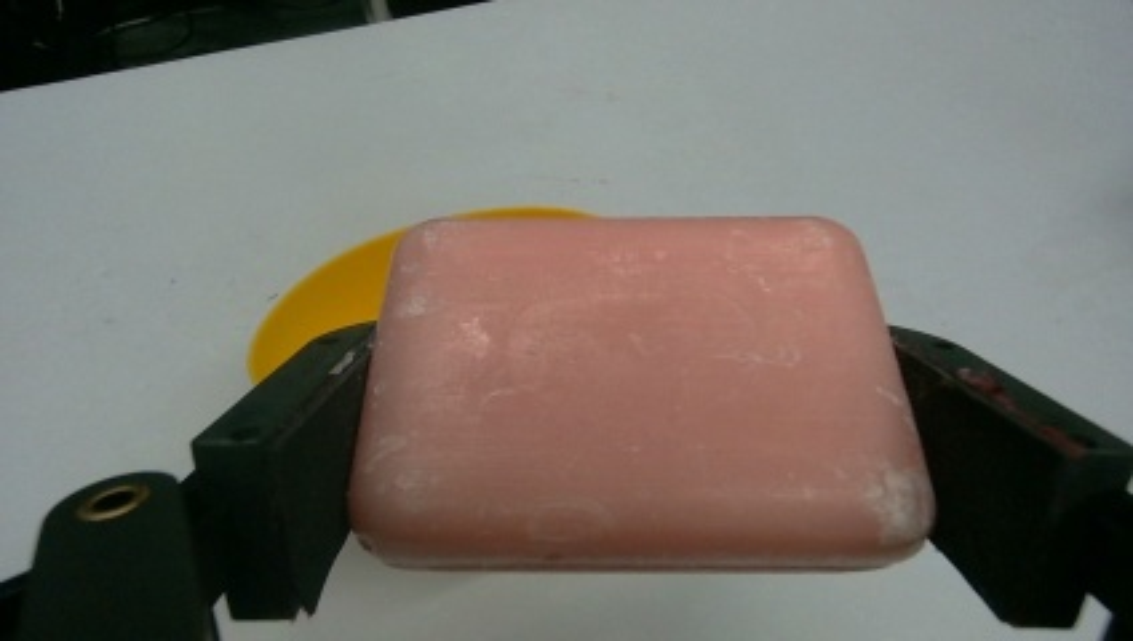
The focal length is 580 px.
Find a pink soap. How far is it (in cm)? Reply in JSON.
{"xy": [634, 415], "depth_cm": 7.4}
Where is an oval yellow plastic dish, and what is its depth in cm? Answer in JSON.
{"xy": [332, 300], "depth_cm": 18.6}
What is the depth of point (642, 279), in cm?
8.4
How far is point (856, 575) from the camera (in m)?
0.19
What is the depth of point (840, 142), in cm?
31.6
